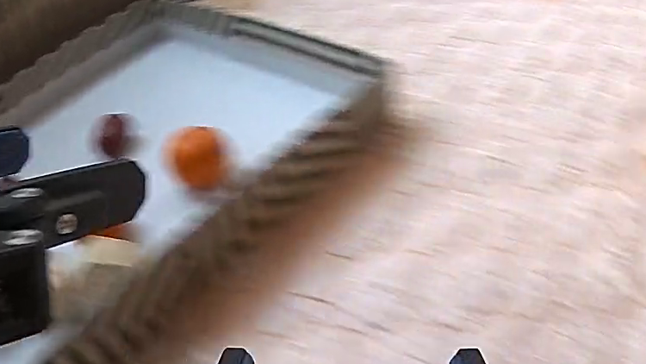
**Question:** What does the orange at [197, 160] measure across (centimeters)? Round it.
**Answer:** 3

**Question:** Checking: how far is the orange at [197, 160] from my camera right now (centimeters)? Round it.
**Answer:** 25

